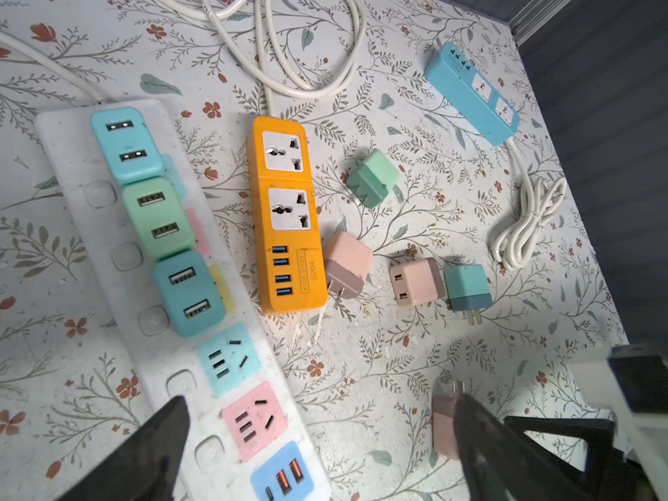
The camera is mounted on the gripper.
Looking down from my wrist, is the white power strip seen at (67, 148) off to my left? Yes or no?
yes
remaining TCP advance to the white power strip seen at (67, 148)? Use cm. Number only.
12.6
